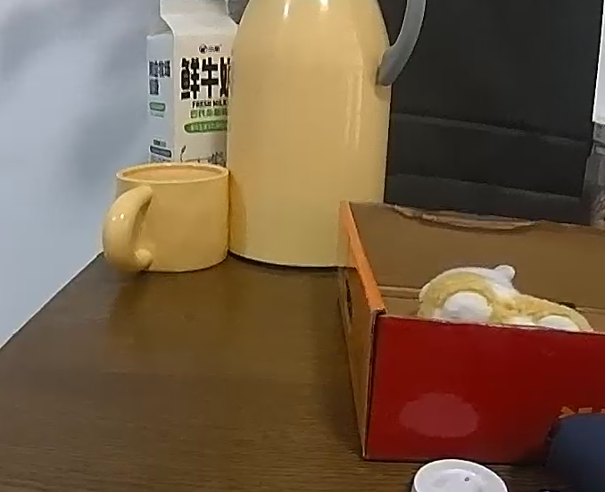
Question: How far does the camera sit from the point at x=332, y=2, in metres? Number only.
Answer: 0.517

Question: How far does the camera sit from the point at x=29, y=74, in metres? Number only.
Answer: 0.790

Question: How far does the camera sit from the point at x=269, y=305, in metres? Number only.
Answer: 0.476

